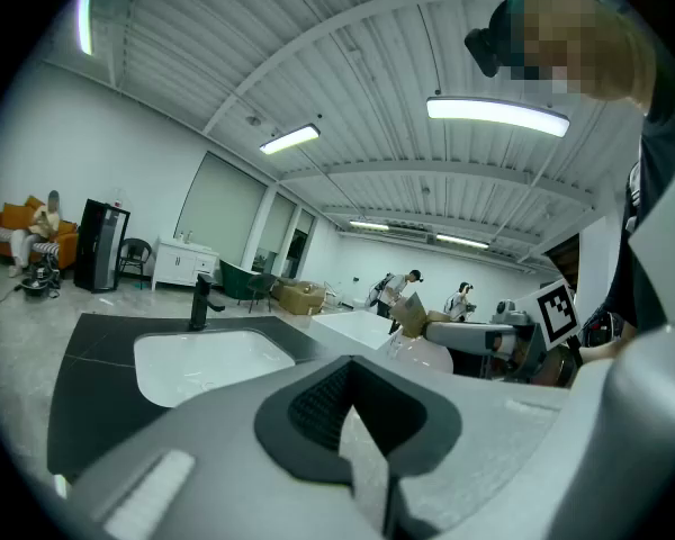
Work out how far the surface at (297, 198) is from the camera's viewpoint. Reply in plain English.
Depth: 4.30 metres.
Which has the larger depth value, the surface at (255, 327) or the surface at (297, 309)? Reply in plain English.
The surface at (297, 309) is farther.
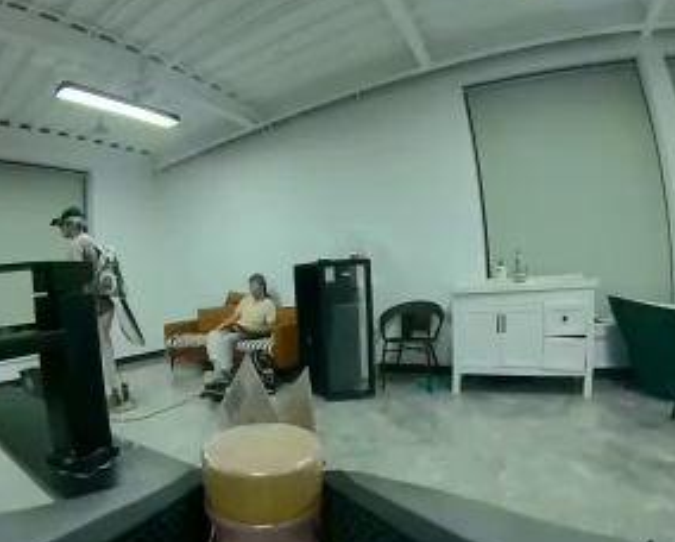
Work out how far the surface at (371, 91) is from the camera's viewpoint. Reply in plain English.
Depth: 3.34 metres.
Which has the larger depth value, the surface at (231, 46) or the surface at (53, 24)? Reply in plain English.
The surface at (231, 46) is farther.
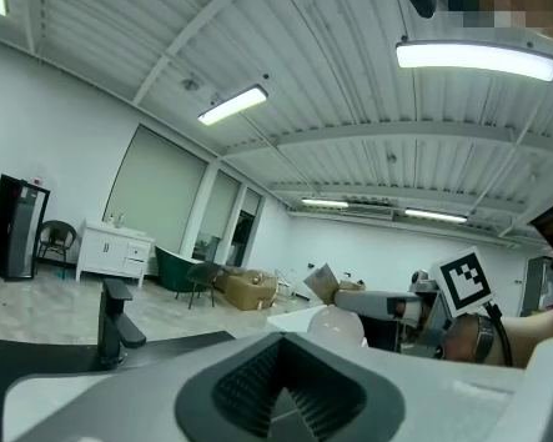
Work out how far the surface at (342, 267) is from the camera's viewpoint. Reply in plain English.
Depth: 4.44 metres.
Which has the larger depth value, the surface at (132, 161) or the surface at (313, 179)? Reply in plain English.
The surface at (313, 179) is farther.
